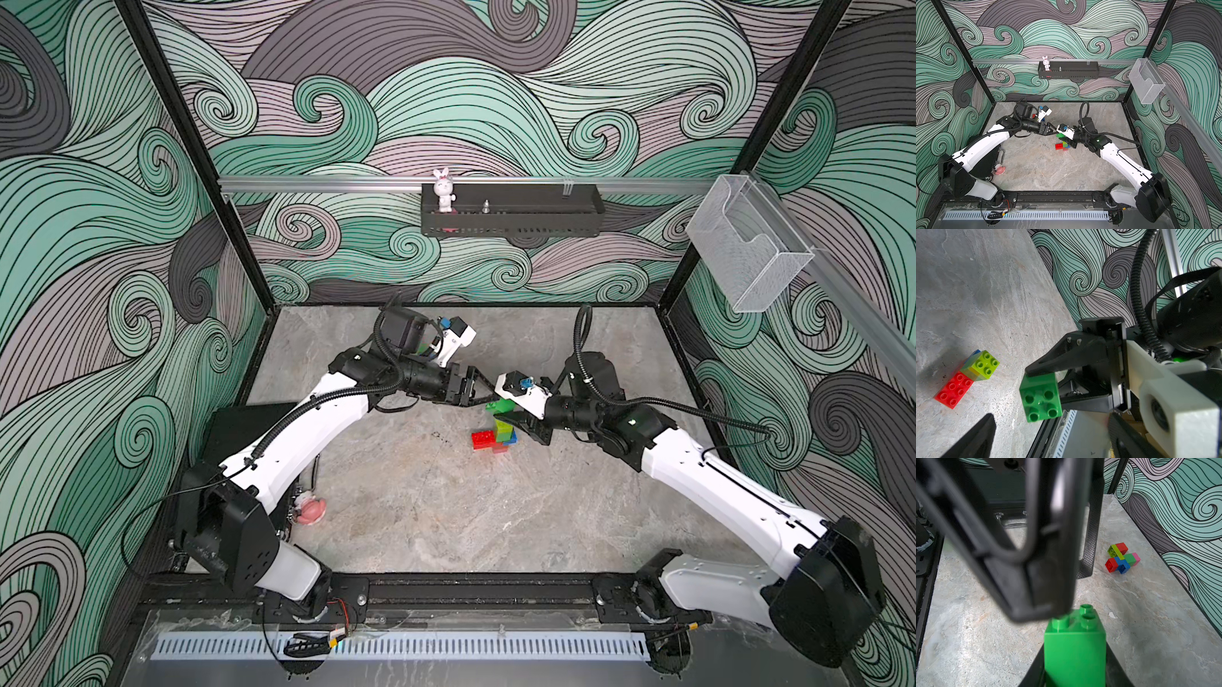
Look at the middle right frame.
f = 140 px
> For the green brick at <1041, 400>, what's the left/right correction for the gripper?
0.010 m to the left
> Project the fingertip-to-green brick at <1041, 400> vector onto the approach axis: how long is it?
about 0.023 m
